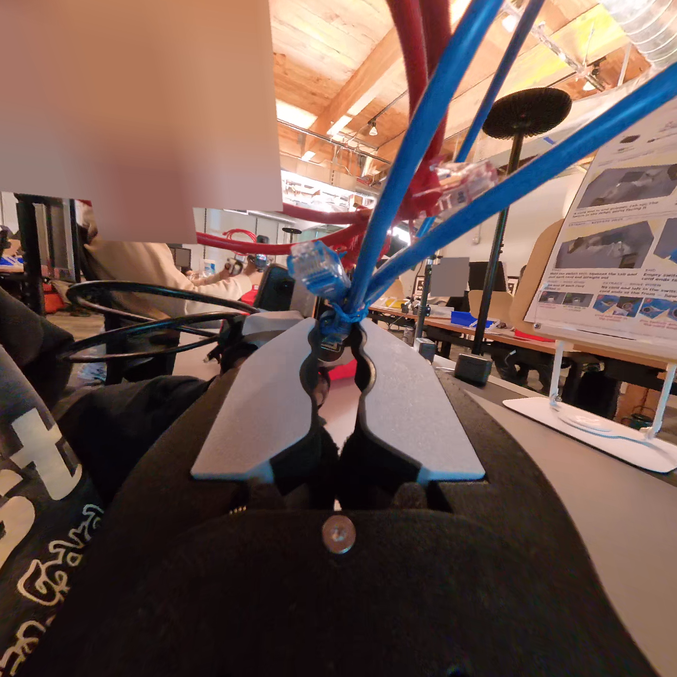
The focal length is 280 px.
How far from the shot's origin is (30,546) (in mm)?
175

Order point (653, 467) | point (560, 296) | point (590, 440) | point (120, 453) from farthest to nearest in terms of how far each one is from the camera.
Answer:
point (560, 296), point (590, 440), point (653, 467), point (120, 453)

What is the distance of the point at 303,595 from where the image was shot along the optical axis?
4.3 cm

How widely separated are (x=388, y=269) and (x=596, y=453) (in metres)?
0.51

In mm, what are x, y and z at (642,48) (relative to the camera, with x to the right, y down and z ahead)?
(1981, -1892, 1851)

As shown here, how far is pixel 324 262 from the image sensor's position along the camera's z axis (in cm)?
9.7

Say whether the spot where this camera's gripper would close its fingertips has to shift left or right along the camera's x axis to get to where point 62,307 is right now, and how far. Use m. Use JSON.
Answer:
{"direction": "left", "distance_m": 3.930}

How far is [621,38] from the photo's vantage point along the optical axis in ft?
7.28

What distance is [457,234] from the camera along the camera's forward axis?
8.1 cm

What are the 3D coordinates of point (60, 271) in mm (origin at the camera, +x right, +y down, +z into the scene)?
(-552, -133, 564)

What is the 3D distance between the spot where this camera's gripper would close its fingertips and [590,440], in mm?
515

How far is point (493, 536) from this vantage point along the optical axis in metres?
0.05

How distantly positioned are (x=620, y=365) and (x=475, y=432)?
6.209 ft

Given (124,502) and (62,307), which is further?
(62,307)

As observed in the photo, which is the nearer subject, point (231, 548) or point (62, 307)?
point (231, 548)

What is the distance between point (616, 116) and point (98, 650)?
131 millimetres

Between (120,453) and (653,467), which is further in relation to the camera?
(653,467)

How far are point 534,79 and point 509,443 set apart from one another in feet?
13.57

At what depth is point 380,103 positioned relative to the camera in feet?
12.87

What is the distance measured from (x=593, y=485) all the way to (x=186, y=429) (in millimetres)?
449

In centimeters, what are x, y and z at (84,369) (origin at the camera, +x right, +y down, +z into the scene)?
(-87.2, 10.5, 97.5)

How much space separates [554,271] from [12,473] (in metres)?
0.76

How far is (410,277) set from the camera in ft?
16.05

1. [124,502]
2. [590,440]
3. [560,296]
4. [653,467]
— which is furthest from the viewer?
[560,296]

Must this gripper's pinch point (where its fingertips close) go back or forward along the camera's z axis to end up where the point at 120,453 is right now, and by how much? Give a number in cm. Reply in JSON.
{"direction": "forward", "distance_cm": 11.5}

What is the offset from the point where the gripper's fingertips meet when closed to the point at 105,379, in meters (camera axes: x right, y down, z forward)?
(-0.801, 0.151, 0.834)

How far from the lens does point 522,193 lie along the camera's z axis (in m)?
0.07
